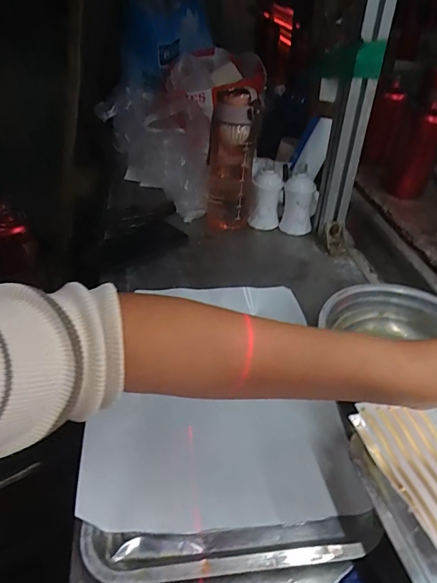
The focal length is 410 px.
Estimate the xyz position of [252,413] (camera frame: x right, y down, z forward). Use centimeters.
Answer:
(3.4, 12.2, 41.3)

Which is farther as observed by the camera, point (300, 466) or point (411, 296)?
point (411, 296)

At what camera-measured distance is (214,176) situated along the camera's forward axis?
0.741 m

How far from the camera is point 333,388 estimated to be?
0.273m

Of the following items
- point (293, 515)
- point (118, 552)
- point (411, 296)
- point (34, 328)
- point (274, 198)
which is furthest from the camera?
point (274, 198)

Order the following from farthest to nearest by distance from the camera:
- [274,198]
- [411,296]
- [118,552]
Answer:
[274,198]
[411,296]
[118,552]

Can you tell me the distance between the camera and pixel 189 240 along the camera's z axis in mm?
731

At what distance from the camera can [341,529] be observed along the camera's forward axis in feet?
1.183

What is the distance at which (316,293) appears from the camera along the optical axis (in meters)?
0.650

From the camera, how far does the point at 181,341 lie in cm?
27.6

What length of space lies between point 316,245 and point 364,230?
9.8 centimetres

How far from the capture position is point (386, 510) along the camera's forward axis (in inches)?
12.71

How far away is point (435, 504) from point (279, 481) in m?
0.133

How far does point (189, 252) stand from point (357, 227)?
0.324 metres

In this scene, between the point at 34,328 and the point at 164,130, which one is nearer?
the point at 34,328

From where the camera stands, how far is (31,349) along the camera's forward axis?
0.248m

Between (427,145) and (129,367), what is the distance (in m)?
0.771

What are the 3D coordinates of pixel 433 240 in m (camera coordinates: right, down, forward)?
(0.366, -0.087, 0.702)

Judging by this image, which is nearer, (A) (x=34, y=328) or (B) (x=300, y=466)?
(A) (x=34, y=328)

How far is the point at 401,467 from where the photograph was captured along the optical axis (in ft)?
1.181

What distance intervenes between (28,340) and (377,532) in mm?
317

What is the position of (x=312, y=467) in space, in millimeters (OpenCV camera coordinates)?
(90, 168, 393)

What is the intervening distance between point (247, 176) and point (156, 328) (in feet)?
1.602
